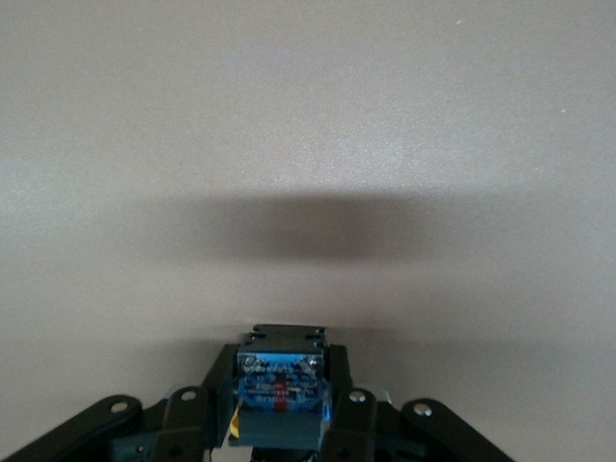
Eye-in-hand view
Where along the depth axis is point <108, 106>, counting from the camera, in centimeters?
16.6 cm, roughly.
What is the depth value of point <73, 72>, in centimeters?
Point <73, 72> sits about 16.6 cm away.
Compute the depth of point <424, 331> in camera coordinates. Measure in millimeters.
It's 160 mm away.
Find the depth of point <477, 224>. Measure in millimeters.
154 mm, roughly.
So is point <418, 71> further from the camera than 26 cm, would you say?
No.
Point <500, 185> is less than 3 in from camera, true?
No.
